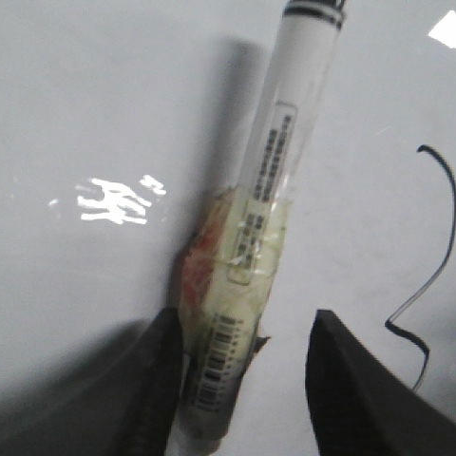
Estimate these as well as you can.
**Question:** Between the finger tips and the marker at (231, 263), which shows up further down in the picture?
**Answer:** The finger tips.

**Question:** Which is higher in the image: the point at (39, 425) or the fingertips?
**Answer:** The fingertips.

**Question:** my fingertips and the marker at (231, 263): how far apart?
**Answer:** 0.022 m.

